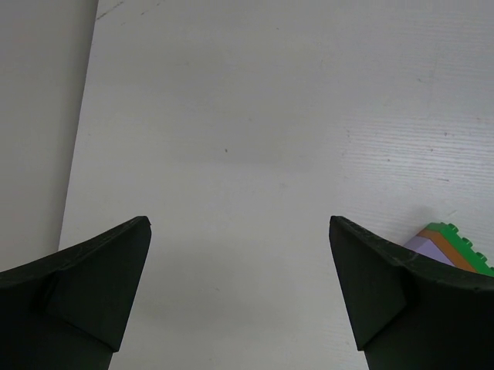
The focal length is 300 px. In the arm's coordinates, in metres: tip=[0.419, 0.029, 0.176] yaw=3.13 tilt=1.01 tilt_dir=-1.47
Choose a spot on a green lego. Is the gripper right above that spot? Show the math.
Green lego: at (461, 244)
Spot straight below the gripper: (270, 221)
Gap right in the image ≈ 0.163 m
Gap up in the image ≈ -0.020 m
Image right, in the arm's axes = (cos(yaw), sin(yaw)) = (cos(3.13), sin(3.13)) = (-1.000, 0.012)
Image up, in the arm's axes = (-sin(yaw), cos(yaw)) = (-0.012, -1.000)
Move = gap right × image right + gap up × image up = 0.163 × (-1.000, 0.012) + (-0.020) × (-0.012, -1.000) = (-0.163, 0.022) m
New position = tip + move = (0.419, 0.029) + (-0.163, 0.022) = (0.256, 0.051) m
Length of the move = √((-0.163)² + 0.022²) = 0.164 m
Lined up (within 0.02 m)? 0.164 ≥ 0.02, so no
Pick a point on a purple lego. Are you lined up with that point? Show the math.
Purple lego: at (422, 246)
Spot straight below the gripper: (270, 221)
Gap right in the image ≈ 0.132 m
Gap up in the image ≈ -0.021 m
Image right, in the arm's axes = (cos(yaw), sin(yaw)) = (cos(3.13), sin(3.13)) = (-1.000, 0.012)
Image up, in the arm's axes = (-sin(yaw), cos(yaw)) = (-0.012, -1.000)
Move = gap right × image right + gap up × image up = 0.132 × (-1.000, 0.012) + (-0.021) × (-0.012, -1.000) = (-0.132, 0.023) m
New position = tip + move = (0.419, 0.029) + (-0.132, 0.023) = (0.287, 0.052) m
Length of the move = √((-0.132)² + 0.023²) = 0.134 m
Lined up (within 0.02 m)? 0.134 ≥ 0.02, so no
